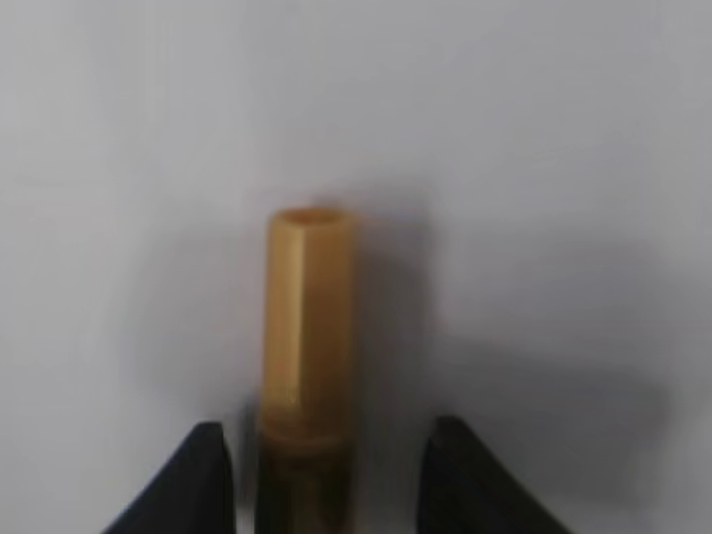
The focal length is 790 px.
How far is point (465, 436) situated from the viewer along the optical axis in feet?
0.364

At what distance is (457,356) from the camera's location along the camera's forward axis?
0.115m

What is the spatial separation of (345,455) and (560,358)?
0.033 meters

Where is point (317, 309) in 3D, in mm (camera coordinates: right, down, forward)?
(-5, 6, 102)

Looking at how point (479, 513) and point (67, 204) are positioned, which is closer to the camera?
point (479, 513)

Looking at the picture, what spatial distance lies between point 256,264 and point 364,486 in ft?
0.126

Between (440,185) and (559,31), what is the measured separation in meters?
0.024

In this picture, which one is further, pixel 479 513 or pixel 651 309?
pixel 651 309

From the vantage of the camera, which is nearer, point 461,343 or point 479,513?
point 479,513

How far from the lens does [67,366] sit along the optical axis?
0.400 feet

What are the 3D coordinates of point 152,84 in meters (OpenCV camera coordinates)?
(-0.028, -0.025, 0.109)

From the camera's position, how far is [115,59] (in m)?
0.108

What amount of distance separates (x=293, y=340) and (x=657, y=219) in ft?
0.166

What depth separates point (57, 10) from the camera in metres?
0.107

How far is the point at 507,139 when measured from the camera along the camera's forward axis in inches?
4.17

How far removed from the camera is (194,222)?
11.3 cm

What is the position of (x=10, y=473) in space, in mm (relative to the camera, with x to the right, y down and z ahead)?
(-57, 34, 129)

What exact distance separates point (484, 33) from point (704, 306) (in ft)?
0.155

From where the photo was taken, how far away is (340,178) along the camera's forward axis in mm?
110

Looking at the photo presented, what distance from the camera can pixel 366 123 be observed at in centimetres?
10.7
